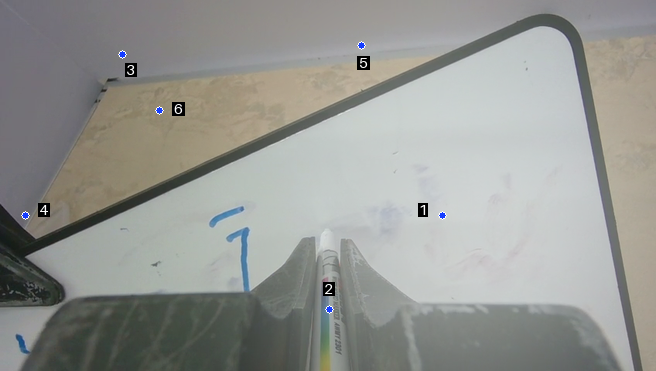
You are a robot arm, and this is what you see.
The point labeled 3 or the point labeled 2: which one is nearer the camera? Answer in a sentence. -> Between the point labeled 3 and the point labeled 2, the one that comes first in depth is the point labeled 2.
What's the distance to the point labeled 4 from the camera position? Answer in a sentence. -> From the viewpoint of this photo, the point labeled 4 is 62.2cm away.
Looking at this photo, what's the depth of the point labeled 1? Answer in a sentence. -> The distance from the camera to the point labeled 1 is 19.2cm.
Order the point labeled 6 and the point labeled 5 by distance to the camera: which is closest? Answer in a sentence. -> In this photo, of the point labeled 6 and the point labeled 5, the one closer to the camera is the point labeled 5.
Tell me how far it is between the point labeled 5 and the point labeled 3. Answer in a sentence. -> The real-world distance between the point labeled 5 and the point labeled 3 is approximately 47.6cm.
